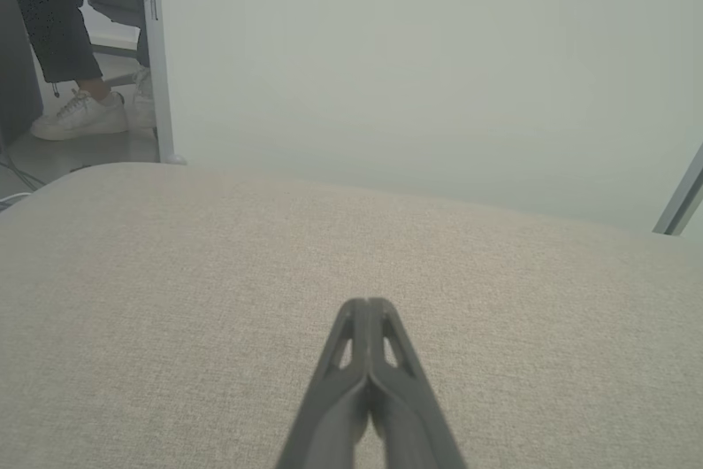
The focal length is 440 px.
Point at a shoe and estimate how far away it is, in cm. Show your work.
Location: (86, 117)
Opposite edges: (74, 90), (80, 136)
Span in pixels = √((80 − 74)² + (136 − 90)²) = 46 px
True span ≈ 15.5 cm
Distance = focal length × true span ÷ span in pixels = 440 × 15.5 ÷ 46 = 148.3 cm
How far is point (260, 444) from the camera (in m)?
0.225
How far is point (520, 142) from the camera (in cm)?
78.1
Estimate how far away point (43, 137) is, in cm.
146.9
